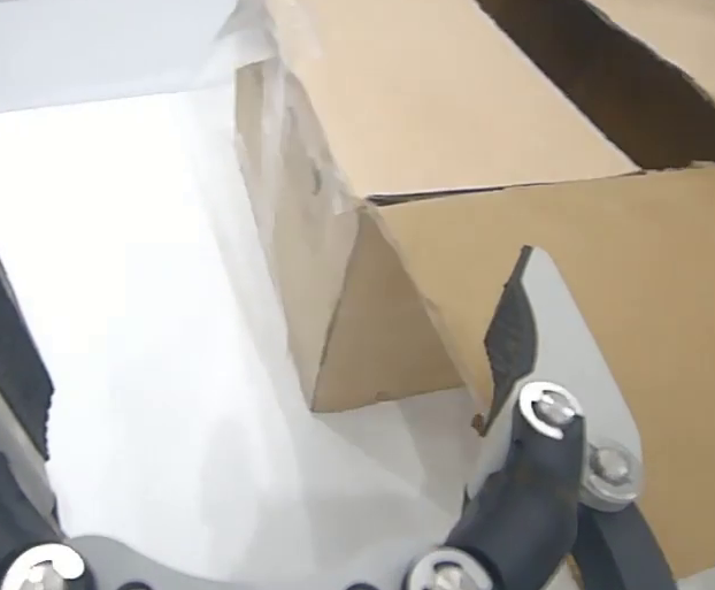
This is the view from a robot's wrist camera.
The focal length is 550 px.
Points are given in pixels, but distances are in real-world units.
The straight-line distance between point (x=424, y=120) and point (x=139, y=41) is sixty-five inches.
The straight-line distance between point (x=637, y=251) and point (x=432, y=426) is seven inches.
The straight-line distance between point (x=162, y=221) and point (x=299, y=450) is seven inches.
